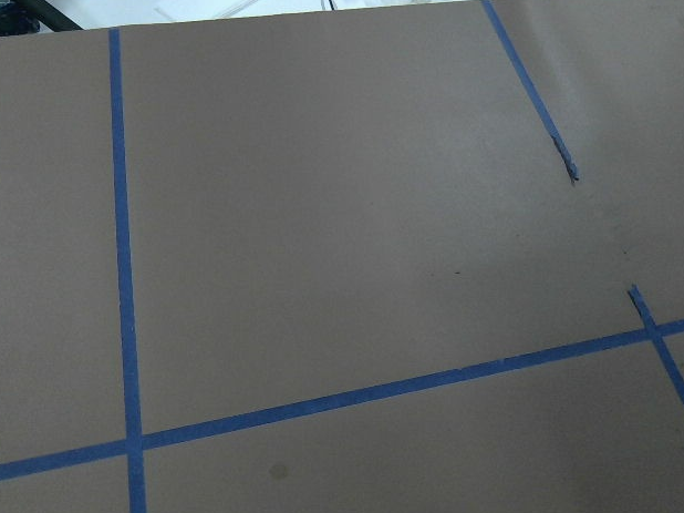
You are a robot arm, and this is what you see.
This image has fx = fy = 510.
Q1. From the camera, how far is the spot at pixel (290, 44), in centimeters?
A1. 52.0 cm

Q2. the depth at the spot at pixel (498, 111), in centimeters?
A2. 50.7 cm

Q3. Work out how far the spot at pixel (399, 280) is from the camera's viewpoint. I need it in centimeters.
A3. 41.5 cm

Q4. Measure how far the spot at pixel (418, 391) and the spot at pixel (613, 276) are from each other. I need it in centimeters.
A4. 20.1 cm

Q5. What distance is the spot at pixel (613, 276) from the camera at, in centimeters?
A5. 43.7 cm

